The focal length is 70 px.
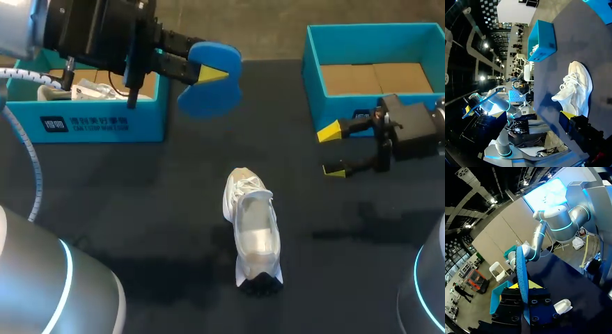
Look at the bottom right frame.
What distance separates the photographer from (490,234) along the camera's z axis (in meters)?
2.110

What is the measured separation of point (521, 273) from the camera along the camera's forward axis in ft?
0.224

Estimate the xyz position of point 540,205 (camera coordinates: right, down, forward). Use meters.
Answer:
(0.311, -1.106, 1.562)

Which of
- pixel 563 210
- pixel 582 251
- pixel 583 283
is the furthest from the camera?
pixel 582 251

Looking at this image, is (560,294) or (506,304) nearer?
(506,304)

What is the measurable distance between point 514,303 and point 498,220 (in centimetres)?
228.2

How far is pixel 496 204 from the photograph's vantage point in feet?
16.916

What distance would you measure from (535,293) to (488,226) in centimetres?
243.9

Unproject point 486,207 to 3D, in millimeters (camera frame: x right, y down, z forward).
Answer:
(-3687, -3865, 4942)

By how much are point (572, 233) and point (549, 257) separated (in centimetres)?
65.8

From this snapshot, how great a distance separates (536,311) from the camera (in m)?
0.052

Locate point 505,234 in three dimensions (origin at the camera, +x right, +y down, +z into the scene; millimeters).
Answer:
(-705, -509, 2137)

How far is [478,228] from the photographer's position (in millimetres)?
5772

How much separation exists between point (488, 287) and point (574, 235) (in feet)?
12.227

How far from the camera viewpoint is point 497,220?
6.338 feet

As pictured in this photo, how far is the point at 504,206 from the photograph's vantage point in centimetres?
558.0

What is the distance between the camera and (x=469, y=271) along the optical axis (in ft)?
7.583

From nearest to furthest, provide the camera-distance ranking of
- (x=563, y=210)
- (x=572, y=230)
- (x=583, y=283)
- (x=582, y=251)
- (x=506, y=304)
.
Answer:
(x=506, y=304), (x=563, y=210), (x=572, y=230), (x=583, y=283), (x=582, y=251)

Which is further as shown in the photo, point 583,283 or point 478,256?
point 478,256

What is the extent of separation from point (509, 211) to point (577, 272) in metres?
2.098

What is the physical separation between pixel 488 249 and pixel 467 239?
5.740 meters

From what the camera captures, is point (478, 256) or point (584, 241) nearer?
point (584, 241)

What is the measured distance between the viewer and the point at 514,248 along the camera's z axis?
6.003 ft
